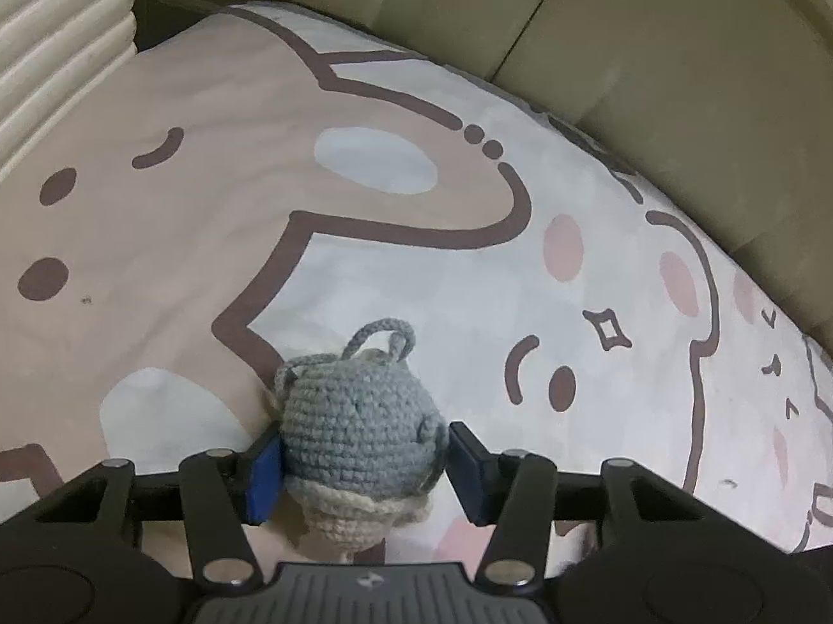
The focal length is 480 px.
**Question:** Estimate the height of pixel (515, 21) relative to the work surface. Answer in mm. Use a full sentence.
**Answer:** Measured up from the work surface, pixel (515, 21) is at 55 millimeters.

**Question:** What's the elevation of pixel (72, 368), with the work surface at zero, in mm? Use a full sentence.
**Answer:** Pixel (72, 368) is 0 millimeters above the work surface.

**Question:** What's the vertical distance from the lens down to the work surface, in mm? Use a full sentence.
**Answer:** The camera is 174 millimeters above the work surface.

